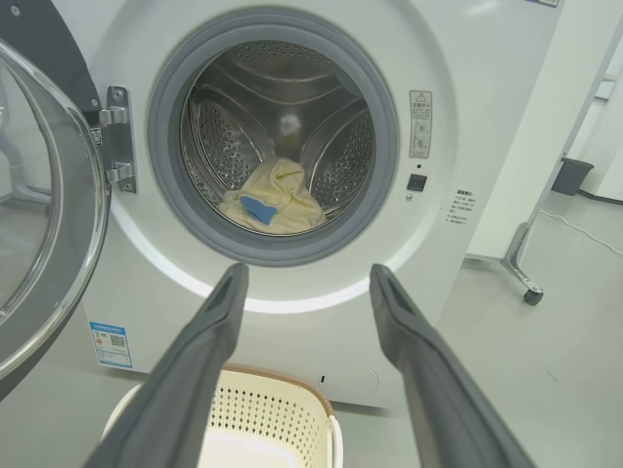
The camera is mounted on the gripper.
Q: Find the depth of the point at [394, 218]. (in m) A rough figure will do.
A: 0.43 m.
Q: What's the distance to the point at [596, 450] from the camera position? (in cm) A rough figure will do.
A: 61 cm.
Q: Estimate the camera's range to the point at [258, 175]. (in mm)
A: 621 mm.
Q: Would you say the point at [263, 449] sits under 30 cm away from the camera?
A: No.
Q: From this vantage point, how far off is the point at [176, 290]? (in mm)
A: 479 mm.
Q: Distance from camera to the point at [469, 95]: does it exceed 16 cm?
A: Yes.
